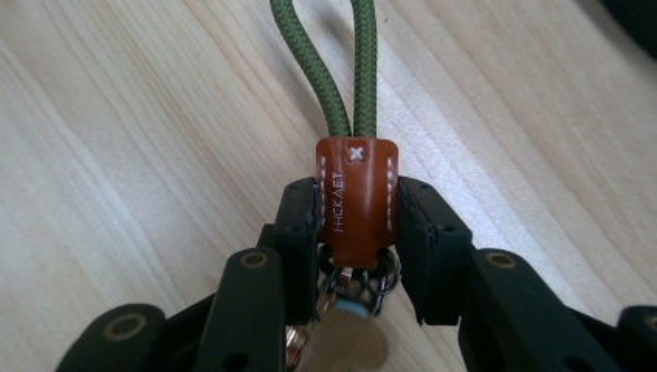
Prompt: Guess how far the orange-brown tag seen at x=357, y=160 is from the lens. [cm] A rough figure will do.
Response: 9 cm.

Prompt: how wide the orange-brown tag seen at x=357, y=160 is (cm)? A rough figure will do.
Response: 2 cm.

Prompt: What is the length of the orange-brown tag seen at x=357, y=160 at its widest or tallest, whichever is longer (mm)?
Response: 36 mm.

